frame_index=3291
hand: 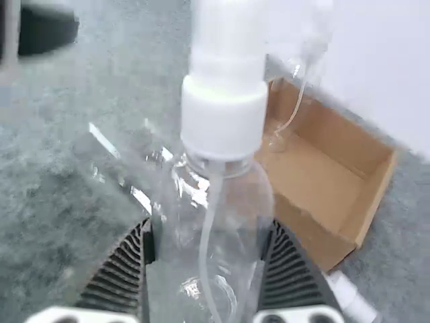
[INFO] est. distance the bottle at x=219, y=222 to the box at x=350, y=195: 263 millimeters
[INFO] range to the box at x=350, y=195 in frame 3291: 323 millimeters
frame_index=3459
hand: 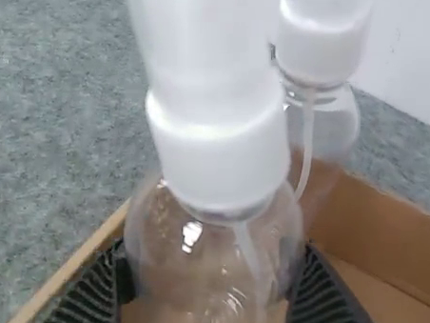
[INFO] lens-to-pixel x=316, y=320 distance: 93 millimeters
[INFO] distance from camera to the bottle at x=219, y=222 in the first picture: 100 millimeters
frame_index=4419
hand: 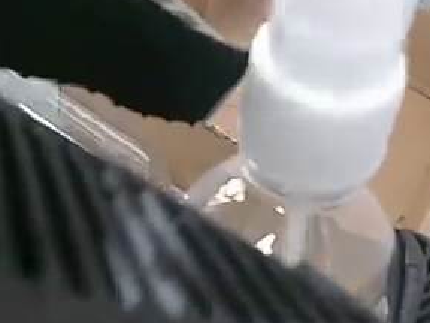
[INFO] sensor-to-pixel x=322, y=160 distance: 98 millimeters
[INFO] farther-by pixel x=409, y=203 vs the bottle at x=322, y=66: 224 millimeters
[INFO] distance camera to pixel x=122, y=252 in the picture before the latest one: 116 millimeters
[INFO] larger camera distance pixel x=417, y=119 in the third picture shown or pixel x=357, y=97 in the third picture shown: Pixel x=417, y=119 in the third picture shown
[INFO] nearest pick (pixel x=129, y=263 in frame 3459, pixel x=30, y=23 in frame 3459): Pixel x=129, y=263 in frame 3459
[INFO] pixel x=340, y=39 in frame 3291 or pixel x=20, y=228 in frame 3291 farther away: Pixel x=340, y=39 in frame 3291
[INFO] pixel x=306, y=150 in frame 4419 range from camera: 97 millimeters
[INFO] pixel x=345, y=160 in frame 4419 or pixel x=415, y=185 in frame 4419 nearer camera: Pixel x=345, y=160 in frame 4419
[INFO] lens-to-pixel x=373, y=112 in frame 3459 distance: 283 millimeters
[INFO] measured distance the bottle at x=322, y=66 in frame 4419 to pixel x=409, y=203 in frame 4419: 240 millimeters
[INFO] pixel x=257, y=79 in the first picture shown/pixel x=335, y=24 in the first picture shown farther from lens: Pixel x=335, y=24 in the first picture shown
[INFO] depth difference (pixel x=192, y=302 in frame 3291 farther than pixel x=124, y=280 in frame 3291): 35 millimeters
